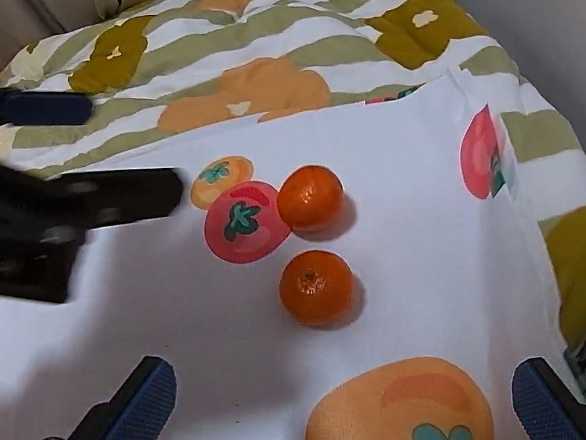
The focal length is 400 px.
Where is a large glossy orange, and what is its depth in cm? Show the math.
Position in the image: (315, 288)
Edges: (316, 250), (316, 325)
Span in the image = 325 - 250 = 75 px
Physical span ≈ 3.6 cm
Distance from the camera = focal length × physical span / span in the image = 400 × 3.6 / 75 = 19.2 cm
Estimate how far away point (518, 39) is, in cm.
84.3
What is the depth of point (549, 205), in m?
0.416
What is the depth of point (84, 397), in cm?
19.4
